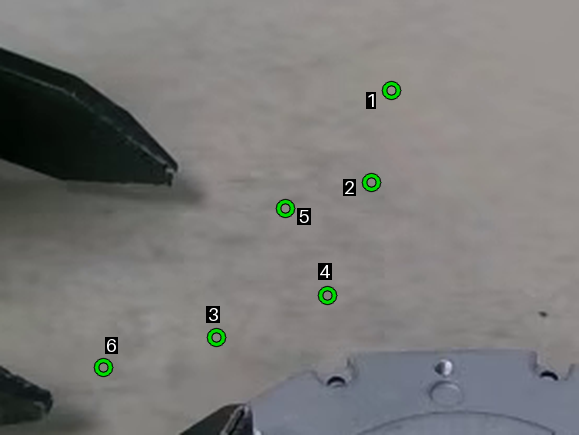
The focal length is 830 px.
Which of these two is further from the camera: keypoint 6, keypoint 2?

That's keypoint 2.

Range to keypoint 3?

Roughly 0.168 m from the viewpoint.

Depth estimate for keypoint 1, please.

About 0.235 m from the camera.

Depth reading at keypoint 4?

Maybe 0.175 m.

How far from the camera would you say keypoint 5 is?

Approximately 0.199 m.

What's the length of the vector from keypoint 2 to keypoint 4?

Just about 0.040 m.

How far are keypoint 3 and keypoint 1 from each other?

It's about 0.100 m.

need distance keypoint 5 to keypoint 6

About 0.059 m.

